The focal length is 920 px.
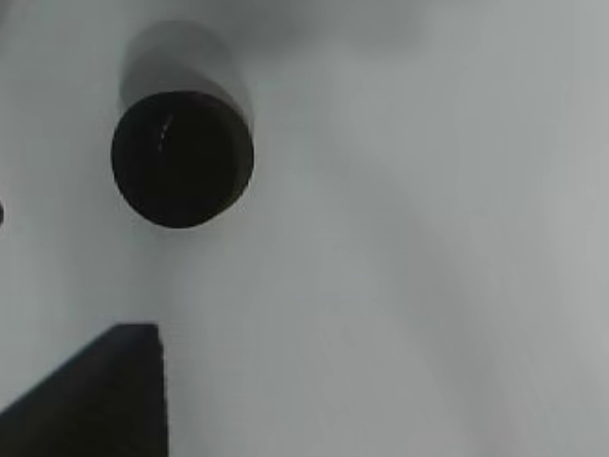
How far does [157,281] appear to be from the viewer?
0.39 m

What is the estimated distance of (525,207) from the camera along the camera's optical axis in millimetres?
344

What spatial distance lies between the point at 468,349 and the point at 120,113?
0.547 ft

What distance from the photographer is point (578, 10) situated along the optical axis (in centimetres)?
32.1

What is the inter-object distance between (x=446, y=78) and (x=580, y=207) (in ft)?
0.23

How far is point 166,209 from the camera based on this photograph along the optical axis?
1.167 ft

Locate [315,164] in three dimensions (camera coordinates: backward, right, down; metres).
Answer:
(-0.361, 0.004, -0.025)

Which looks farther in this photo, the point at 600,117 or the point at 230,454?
the point at 230,454

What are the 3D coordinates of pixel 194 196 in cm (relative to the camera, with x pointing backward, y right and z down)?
(-35.5, -4.1, -1.2)

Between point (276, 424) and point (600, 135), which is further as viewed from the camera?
point (276, 424)

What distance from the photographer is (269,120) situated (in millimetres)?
361

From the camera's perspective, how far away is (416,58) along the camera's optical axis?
0.34 m

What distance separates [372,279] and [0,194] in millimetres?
157

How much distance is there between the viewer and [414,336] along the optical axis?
1.209ft

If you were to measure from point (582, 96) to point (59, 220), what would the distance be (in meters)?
0.22

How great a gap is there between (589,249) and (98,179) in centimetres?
19.7

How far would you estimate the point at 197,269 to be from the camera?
0.39 meters

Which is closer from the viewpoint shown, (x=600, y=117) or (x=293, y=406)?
(x=600, y=117)

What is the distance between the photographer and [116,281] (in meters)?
0.40

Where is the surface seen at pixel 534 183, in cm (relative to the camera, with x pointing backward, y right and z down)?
(-34.1, 8.7, -1.7)

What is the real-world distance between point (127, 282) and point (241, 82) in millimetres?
98
